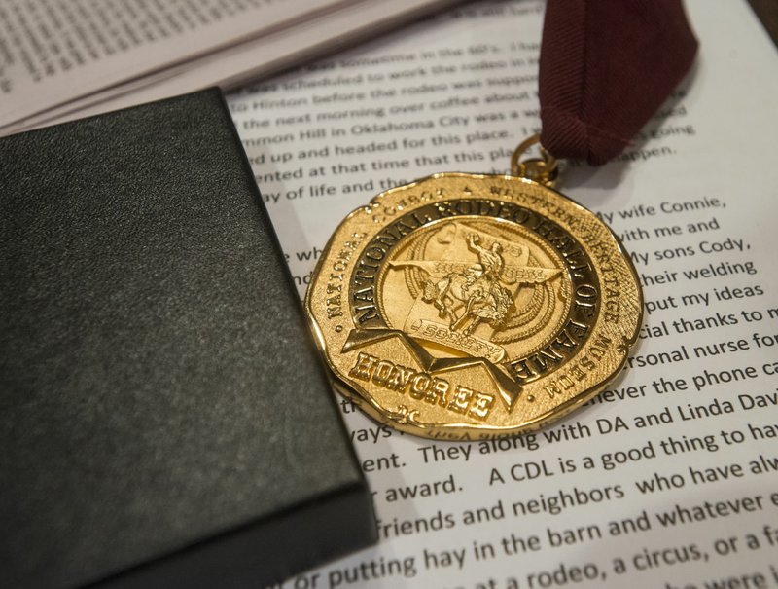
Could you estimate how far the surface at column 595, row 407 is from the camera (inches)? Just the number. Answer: 7.7
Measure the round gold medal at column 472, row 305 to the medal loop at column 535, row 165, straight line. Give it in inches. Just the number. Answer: 1.9
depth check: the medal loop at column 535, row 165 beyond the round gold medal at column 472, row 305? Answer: yes
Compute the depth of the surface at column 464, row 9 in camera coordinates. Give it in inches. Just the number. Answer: 10.7
